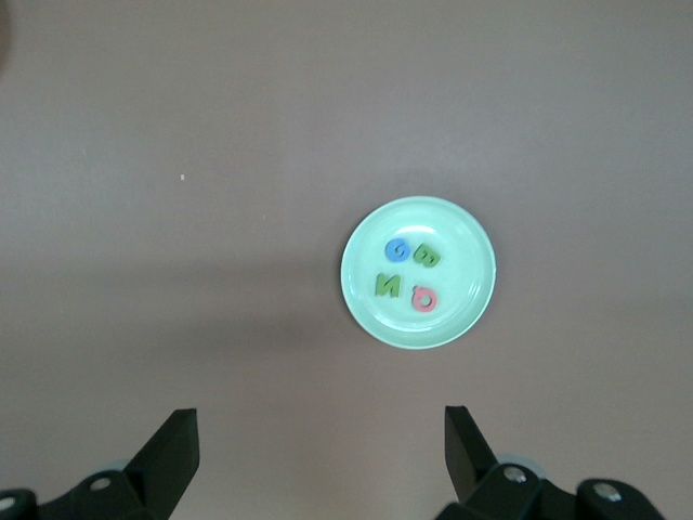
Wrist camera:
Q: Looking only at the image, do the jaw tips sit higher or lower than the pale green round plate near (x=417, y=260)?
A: lower
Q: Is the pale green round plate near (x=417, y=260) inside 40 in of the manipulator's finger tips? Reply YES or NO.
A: YES
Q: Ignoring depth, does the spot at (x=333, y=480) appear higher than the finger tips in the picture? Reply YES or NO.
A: NO
